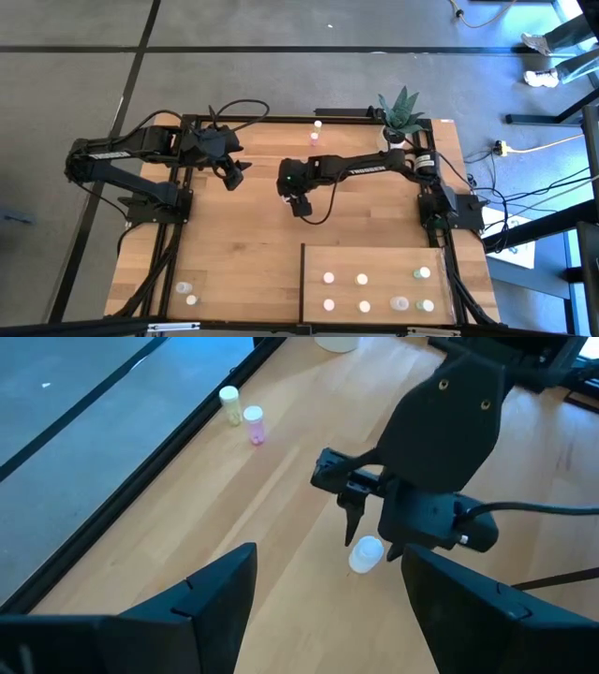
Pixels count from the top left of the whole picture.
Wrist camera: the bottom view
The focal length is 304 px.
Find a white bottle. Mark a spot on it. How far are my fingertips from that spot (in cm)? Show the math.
Where the fingertips would meet: at (330, 561), depth ≈ 11.0 cm
White bottle: at (365, 555), depth ≈ 34.9 cm
Forward = object depth - fingertip depth = 34.9 - 11.0 = 23.9 cm
Right of the fingertips ≈ 6.3 cm
Down from the fingertips ≈ 3.4 cm
Total distance = √(forward² + right² + down²) = √(23.9² + 6.3² + 3.4²) = 24.9 cm
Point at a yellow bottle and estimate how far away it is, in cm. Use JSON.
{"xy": [230, 404], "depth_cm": 45.9}
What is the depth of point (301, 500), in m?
0.447
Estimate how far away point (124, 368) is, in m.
1.792
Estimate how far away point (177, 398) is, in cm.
167.6
